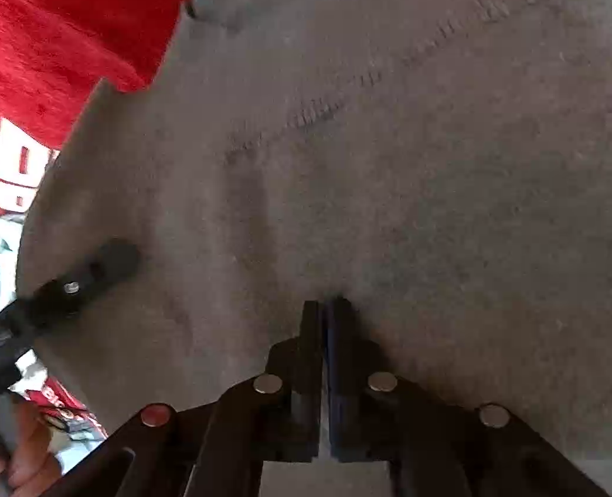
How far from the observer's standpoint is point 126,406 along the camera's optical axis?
0.160 meters

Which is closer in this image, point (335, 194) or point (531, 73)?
point (531, 73)

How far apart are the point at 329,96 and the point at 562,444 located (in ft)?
0.424

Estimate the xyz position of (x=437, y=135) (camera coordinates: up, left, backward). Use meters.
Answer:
(0.032, -0.037, -0.094)

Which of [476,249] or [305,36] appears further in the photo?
[305,36]

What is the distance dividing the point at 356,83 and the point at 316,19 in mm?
46

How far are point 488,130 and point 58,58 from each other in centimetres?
30.8

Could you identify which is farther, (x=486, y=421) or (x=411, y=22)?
(x=411, y=22)

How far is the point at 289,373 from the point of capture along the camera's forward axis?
0.297 feet

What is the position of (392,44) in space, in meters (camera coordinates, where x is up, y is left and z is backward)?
(0.067, -0.028, -0.103)

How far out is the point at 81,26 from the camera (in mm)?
182

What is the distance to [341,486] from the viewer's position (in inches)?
4.07

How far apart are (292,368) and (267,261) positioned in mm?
49

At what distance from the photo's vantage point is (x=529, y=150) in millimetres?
77

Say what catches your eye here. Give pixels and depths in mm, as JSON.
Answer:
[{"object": "grey garment", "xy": [480, 145], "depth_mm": 86}]

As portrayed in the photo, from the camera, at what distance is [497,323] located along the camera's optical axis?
0.263 feet

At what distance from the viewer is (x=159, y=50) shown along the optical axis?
8.68 inches

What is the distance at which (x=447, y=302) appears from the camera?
0.296 ft
